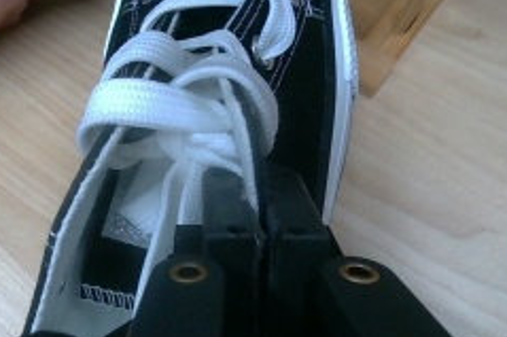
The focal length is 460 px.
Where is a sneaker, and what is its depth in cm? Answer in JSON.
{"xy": [228, 87], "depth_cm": 10.8}
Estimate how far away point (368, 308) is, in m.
0.065
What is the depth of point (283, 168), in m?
0.113
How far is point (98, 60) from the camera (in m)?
0.248
